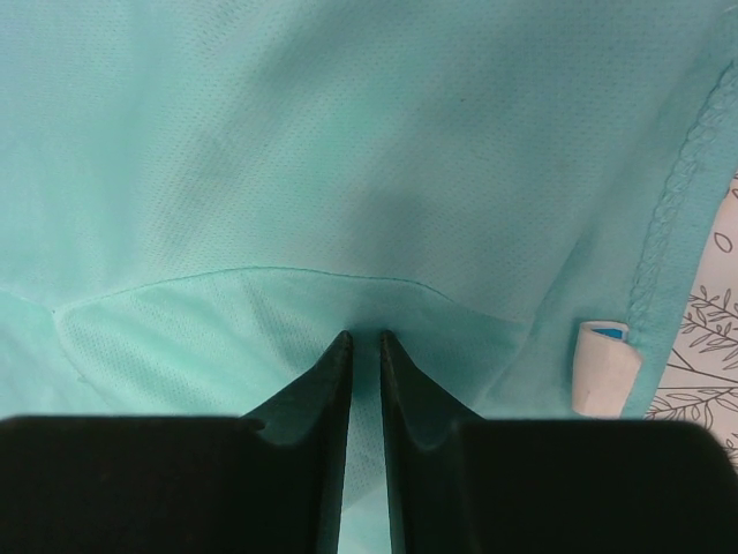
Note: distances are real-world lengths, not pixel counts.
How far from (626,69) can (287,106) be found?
3.29 inches

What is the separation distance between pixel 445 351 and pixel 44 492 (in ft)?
0.399

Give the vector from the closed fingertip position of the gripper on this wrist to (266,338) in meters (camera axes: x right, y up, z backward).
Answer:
(-0.033, 0.000, -0.004)

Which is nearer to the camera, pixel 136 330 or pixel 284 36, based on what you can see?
pixel 284 36

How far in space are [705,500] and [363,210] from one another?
10.7 centimetres

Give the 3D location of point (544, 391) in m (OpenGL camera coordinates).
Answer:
(0.056, -0.035, -0.144)

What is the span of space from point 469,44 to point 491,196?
0.121ft

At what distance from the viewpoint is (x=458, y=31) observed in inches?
4.15

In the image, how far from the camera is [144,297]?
0.161 m

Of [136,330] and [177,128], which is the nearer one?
[177,128]

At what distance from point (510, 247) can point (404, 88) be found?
0.164 ft

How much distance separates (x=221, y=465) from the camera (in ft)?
0.112

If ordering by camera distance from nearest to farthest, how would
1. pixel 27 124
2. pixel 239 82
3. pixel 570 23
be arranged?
pixel 570 23
pixel 239 82
pixel 27 124

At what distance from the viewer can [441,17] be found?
10.5 centimetres

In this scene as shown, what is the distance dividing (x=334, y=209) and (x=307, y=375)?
50 mm

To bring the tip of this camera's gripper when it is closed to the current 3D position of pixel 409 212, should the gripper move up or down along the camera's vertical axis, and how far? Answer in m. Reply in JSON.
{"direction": "up", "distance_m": 0.038}

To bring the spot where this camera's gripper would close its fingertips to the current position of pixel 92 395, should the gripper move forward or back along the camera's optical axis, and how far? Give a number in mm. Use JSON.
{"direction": "forward", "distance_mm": 41}

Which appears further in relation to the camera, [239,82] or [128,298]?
[128,298]

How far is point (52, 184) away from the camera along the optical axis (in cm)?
15.6

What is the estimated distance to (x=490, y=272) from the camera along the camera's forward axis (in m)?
0.127

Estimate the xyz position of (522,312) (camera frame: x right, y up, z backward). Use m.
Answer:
(0.044, -0.009, -0.131)

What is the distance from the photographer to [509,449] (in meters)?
0.032

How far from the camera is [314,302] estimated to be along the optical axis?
14.5 cm

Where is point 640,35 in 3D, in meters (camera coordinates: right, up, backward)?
(0.060, 0.055, -0.099)

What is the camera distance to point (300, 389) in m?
0.094

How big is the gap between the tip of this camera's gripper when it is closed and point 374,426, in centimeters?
3.4

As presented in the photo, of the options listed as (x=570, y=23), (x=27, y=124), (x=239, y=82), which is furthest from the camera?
(x=27, y=124)
